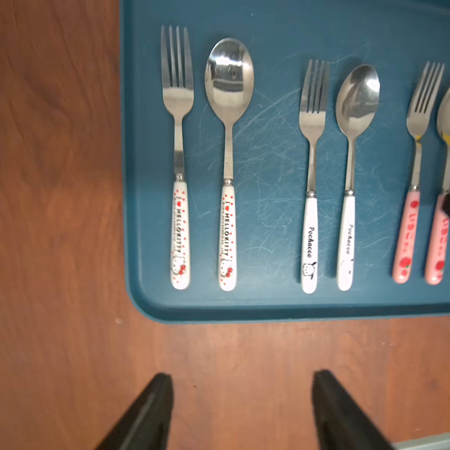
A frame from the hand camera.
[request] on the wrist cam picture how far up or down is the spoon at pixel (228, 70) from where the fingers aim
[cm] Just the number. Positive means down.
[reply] -10.1
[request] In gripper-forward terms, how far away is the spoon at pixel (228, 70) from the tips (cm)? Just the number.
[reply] 14.8
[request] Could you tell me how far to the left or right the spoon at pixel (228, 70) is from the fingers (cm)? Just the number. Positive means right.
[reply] -1.3
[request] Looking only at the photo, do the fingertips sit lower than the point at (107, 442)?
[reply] no
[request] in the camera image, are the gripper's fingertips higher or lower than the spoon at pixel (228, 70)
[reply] lower
